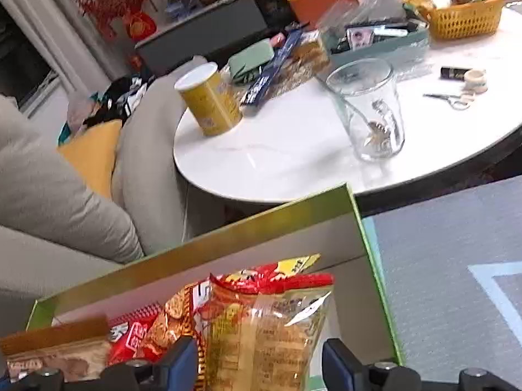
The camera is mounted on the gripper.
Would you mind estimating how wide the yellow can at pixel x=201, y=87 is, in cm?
around 7.7 cm

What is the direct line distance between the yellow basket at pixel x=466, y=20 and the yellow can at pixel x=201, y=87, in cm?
around 48.8 cm

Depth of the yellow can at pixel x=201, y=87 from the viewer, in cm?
around 66.9 cm

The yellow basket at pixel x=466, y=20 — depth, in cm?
around 57.7 cm

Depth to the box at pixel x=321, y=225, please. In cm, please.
around 26.6 cm

